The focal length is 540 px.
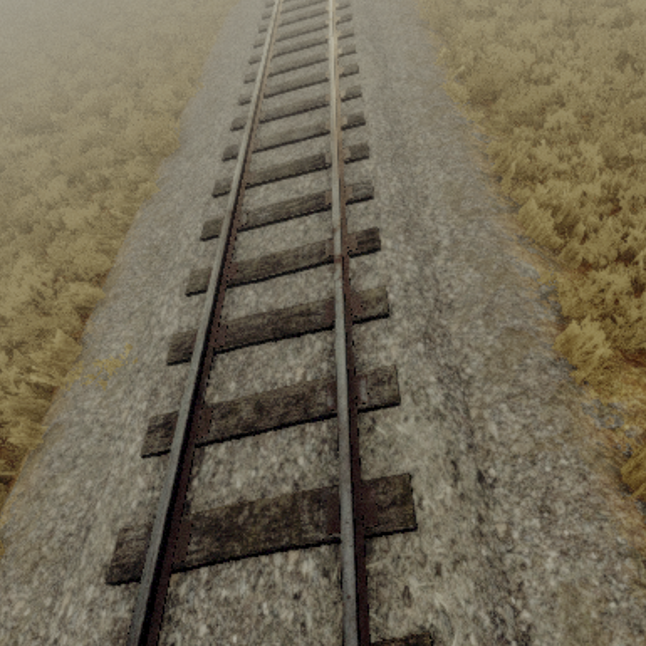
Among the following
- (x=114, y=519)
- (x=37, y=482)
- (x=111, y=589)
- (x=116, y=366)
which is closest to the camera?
(x=111, y=589)

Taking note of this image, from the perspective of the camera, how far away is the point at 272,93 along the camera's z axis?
10331mm

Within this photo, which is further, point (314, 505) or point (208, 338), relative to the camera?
point (208, 338)

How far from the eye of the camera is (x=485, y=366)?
5.00m

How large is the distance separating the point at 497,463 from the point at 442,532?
0.74 meters

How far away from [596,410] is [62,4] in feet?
103

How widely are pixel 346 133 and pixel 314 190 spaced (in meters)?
1.55

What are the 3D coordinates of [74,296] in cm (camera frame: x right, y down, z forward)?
(-358, -45, 825)

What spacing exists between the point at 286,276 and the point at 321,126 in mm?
3546

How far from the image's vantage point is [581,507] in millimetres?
3973

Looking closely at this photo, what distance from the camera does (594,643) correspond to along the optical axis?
11.4ft

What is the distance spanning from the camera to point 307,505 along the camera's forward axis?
4485mm

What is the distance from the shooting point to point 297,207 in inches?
290

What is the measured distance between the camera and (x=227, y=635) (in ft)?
13.6

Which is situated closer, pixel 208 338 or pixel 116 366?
pixel 208 338

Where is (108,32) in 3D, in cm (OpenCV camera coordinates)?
(-759, -1041, 1891)

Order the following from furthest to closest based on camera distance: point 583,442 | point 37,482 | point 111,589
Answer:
point 37,482, point 111,589, point 583,442

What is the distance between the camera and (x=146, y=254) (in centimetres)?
810

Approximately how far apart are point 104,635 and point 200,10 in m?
18.1

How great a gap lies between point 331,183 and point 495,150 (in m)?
2.50

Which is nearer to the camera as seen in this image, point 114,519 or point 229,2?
point 114,519

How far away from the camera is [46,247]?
9.87 m

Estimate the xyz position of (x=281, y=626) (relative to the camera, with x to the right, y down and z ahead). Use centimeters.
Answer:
(-26, 208, 404)
